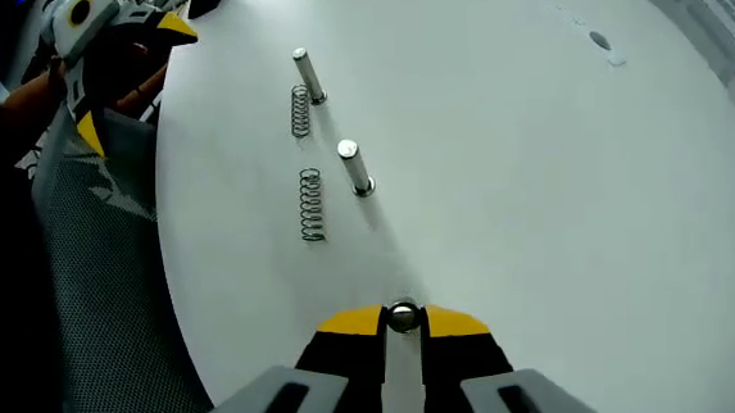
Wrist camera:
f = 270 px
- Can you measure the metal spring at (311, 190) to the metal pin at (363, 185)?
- Estimated: 4.5 centimeters.
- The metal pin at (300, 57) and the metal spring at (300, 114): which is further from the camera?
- The metal spring is more distant.
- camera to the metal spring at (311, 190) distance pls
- Maybe 19.7 centimeters.
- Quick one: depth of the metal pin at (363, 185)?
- The camera is 18.4 centimeters from the metal pin at (363, 185).
